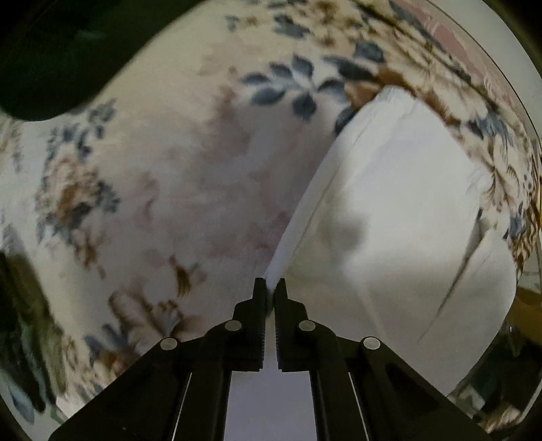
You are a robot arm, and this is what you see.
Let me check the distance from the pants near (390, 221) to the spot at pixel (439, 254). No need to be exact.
6 centimeters

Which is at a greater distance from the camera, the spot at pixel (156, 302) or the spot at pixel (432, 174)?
the spot at pixel (156, 302)

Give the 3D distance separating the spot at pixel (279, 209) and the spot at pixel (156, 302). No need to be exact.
12 centimeters

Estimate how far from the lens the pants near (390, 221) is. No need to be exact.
12 centimeters

